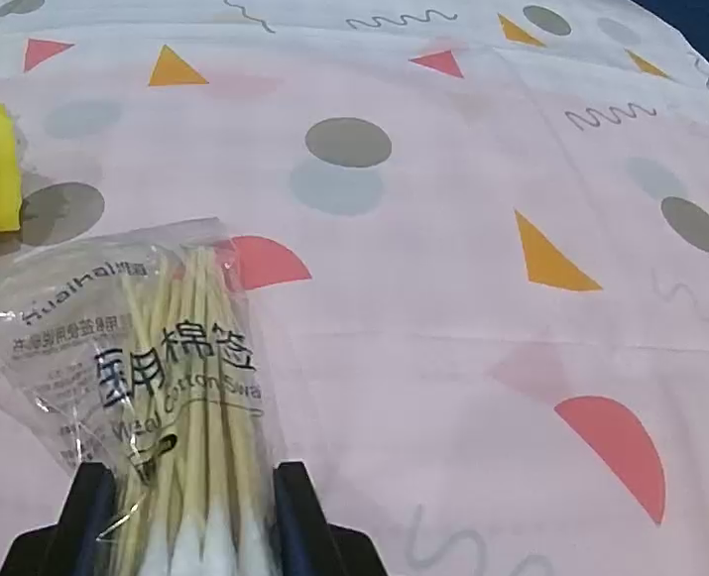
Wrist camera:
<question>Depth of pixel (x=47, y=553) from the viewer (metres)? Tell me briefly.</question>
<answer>From where the picture was taken, pixel (x=47, y=553) is about 0.076 m away.</answer>
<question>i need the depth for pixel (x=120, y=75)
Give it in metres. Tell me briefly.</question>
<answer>The depth of pixel (x=120, y=75) is 0.237 m.</answer>
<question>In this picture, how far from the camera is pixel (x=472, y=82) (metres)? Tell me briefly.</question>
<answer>The z-distance from the camera to pixel (x=472, y=82) is 0.261 m.</answer>
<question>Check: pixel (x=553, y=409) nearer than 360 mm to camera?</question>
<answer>yes</answer>
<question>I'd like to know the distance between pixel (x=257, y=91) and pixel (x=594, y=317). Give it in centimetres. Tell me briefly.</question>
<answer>The Euclidean distance from pixel (x=257, y=91) to pixel (x=594, y=317) measures 15.2 cm.</answer>
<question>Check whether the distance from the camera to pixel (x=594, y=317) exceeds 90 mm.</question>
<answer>yes</answer>
